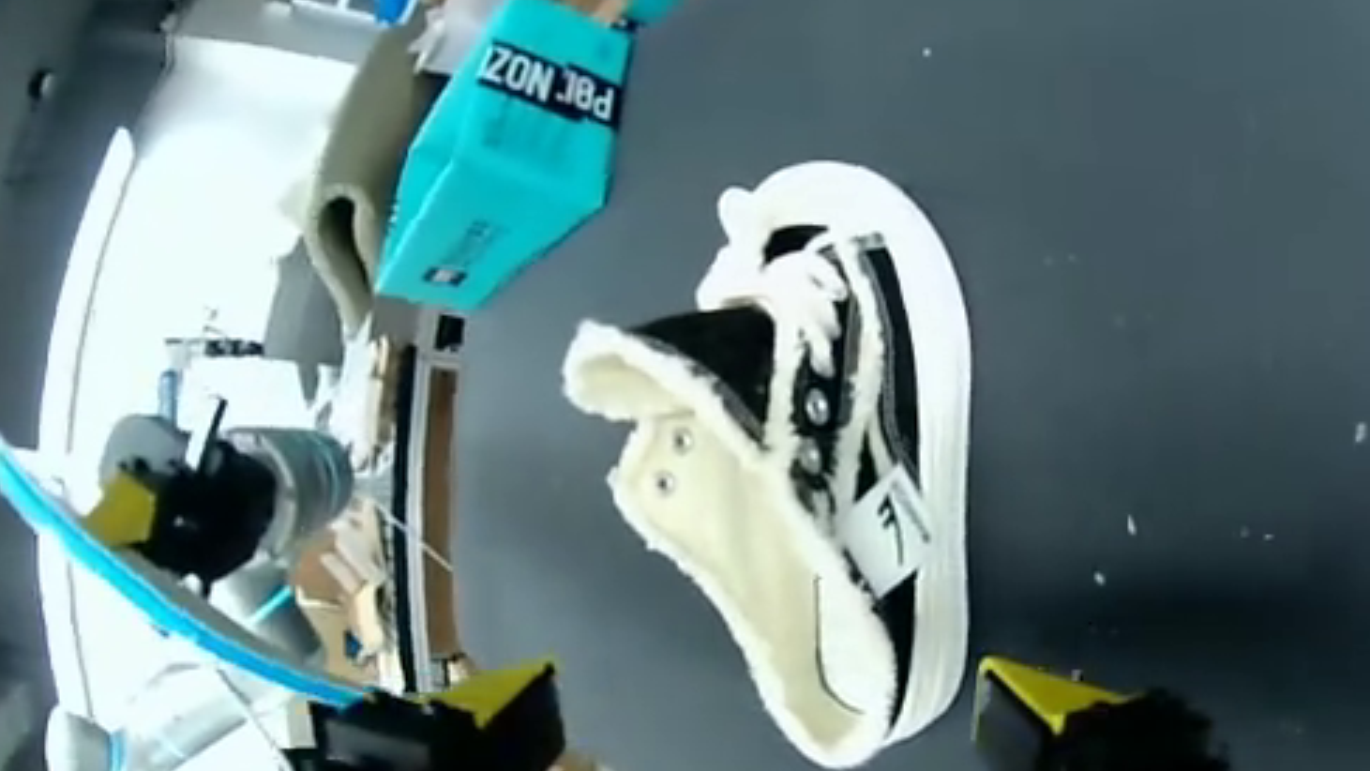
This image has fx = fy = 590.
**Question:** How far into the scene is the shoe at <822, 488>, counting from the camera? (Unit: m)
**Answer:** 0.182m

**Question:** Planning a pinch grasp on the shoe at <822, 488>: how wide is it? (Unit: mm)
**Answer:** 146mm

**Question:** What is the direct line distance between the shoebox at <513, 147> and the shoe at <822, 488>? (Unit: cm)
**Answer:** 41.0cm

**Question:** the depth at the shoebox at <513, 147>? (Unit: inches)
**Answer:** 16.2in

